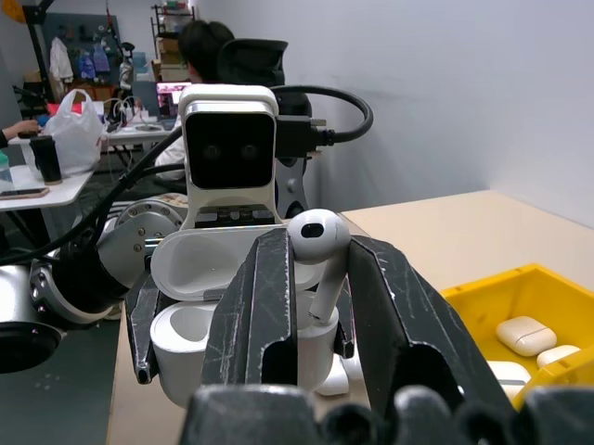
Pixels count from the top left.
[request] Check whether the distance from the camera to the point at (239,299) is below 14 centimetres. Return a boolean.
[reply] True
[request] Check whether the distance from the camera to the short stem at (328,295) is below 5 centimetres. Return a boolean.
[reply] False
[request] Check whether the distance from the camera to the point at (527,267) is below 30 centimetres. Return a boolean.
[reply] False
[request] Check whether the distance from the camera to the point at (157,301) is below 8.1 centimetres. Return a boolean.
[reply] False
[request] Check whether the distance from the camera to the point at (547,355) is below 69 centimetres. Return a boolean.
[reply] True
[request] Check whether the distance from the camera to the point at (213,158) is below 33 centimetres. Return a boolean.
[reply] True
